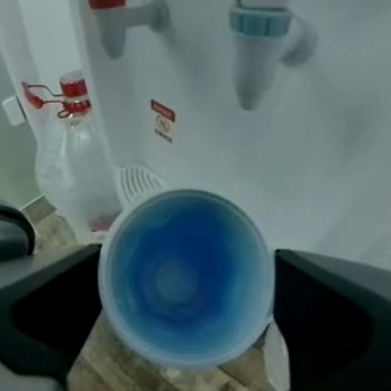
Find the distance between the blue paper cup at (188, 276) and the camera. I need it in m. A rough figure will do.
0.12

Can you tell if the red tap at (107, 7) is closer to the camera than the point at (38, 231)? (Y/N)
Y

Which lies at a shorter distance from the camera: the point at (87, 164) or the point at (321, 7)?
point at (321, 7)

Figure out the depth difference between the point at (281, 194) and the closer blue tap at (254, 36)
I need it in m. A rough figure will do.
0.11

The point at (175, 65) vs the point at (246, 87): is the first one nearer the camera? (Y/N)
N

